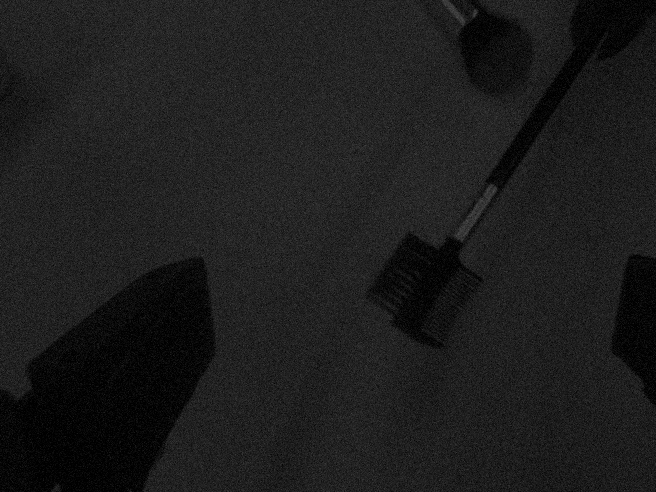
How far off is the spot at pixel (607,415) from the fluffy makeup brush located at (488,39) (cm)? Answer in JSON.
{"value_cm": 17.8}
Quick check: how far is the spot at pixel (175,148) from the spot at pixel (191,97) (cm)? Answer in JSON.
{"value_cm": 2.9}
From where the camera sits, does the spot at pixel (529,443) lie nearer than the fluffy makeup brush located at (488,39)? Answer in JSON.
{"value": true}
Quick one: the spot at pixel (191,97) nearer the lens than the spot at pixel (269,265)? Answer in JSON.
{"value": false}
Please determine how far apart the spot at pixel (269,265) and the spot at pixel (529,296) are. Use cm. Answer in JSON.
{"value_cm": 11.5}
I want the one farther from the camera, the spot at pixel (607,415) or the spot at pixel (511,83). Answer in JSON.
{"value": "spot at pixel (511,83)"}
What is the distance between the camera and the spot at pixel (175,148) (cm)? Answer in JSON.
{"value_cm": 21.3}
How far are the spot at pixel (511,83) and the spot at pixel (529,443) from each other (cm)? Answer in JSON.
{"value_cm": 17.2}
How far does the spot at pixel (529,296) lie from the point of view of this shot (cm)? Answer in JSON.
{"value_cm": 18.8}
